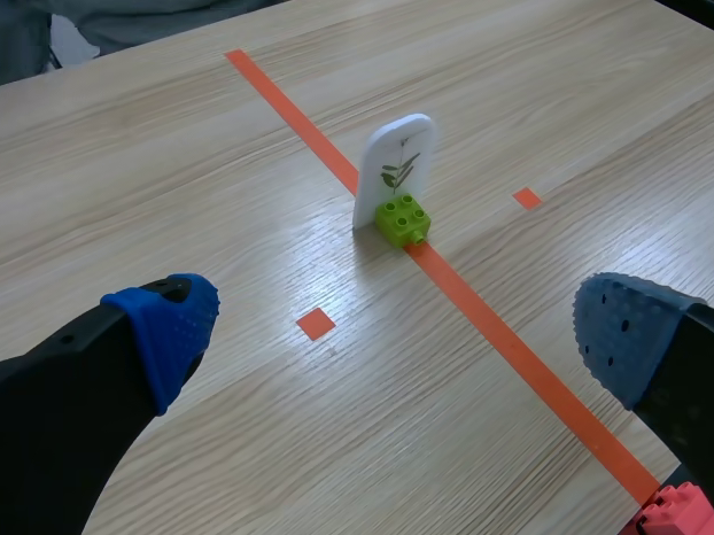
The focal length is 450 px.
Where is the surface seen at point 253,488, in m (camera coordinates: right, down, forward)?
(-0.060, 0.128, 0.257)

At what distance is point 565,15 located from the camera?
21.03 inches

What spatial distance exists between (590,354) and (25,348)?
0.34 meters

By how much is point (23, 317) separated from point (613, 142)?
507 millimetres

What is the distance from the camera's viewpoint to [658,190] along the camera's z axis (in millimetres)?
392

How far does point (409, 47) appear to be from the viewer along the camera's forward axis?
0.49 metres

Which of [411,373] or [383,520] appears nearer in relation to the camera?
[383,520]

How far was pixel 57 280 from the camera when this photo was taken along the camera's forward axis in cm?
32.4

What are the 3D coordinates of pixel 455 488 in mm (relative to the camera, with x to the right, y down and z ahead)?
(58, 130, 260)

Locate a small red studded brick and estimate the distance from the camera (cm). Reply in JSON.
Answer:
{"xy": [678, 518], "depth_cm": 22.0}

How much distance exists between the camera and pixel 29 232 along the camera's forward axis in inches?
13.55

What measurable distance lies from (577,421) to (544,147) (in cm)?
24.9

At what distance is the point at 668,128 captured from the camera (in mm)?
435

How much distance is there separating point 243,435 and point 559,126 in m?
0.39

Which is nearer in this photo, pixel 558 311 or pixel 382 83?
pixel 558 311

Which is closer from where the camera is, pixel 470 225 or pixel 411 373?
pixel 411 373

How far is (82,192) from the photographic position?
36.7 cm

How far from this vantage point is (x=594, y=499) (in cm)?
25.9
